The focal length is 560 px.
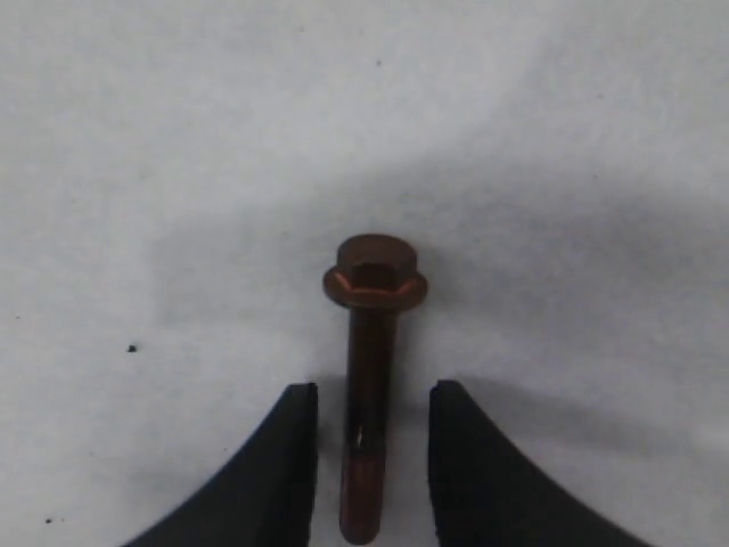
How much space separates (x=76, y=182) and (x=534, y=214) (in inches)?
3.66

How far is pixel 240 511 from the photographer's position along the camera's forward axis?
0.220 feet

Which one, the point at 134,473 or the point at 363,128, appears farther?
the point at 134,473

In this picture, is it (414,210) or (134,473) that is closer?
(414,210)

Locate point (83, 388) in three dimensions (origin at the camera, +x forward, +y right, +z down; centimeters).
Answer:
(12.9, -6.6, 3.2)

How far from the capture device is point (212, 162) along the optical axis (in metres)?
0.111

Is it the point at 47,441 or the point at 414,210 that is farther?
the point at 47,441

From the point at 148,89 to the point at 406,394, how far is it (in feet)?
0.275

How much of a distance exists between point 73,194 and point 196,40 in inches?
1.60

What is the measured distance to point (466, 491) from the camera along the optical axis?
0.071 metres

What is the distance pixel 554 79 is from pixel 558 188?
0.021 m

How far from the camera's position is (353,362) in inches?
4.41

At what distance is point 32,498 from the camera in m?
0.140

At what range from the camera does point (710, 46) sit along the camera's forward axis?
4.03 inches

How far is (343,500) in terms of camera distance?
4.91 inches

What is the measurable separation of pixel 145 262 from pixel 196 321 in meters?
0.017

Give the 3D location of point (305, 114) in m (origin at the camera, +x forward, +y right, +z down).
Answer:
(0.108, -0.012, -0.026)

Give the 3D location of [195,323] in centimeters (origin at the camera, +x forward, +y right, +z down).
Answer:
(12.3, -3.9, 1.7)

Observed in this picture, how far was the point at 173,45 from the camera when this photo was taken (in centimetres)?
10.4

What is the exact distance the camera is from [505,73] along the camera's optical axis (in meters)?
0.105

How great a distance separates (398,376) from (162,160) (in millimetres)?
68
